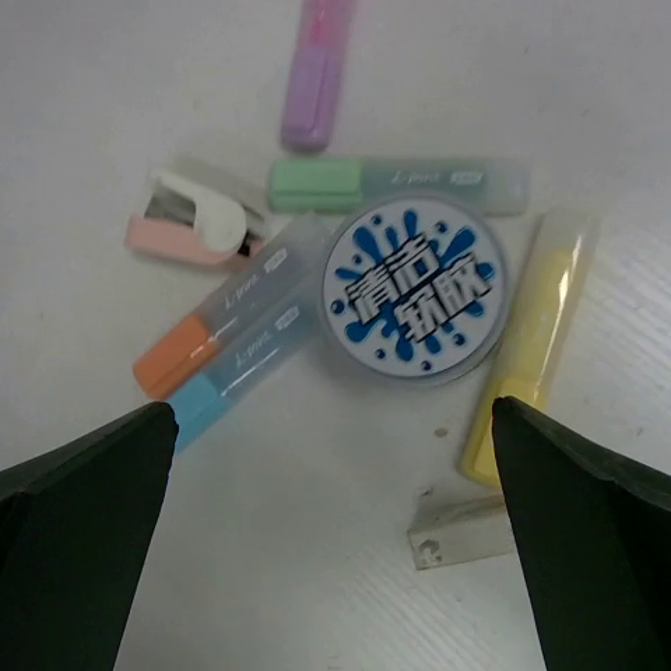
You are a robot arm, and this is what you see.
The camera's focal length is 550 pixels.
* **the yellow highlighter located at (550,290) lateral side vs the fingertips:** Right.
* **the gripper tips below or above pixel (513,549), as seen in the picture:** Above.
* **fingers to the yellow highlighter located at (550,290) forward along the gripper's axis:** 7.6 centimetres.
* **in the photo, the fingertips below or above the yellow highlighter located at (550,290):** Below.
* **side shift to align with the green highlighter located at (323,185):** Left 0.7 centimetres.
